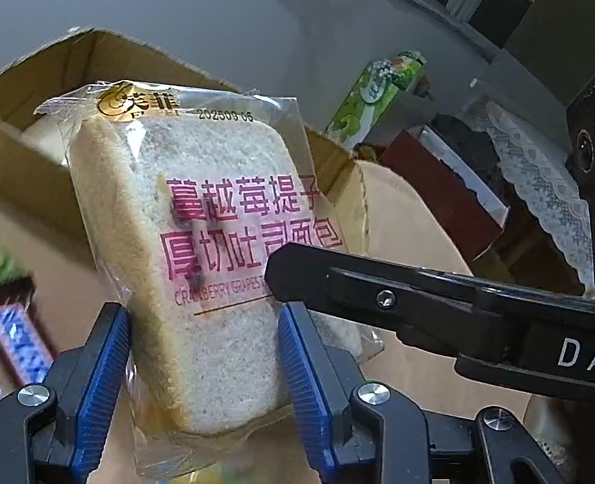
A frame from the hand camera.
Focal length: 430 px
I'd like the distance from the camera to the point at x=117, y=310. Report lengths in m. About 0.109 metres.
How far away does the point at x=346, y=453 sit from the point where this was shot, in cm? About 7.4 centimetres.
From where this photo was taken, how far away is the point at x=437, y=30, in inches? About 36.9 inches.
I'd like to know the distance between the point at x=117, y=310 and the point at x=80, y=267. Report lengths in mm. About 144 millimetres.
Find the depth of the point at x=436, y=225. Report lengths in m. About 0.500 metres.
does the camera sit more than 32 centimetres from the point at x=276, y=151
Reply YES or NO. NO.
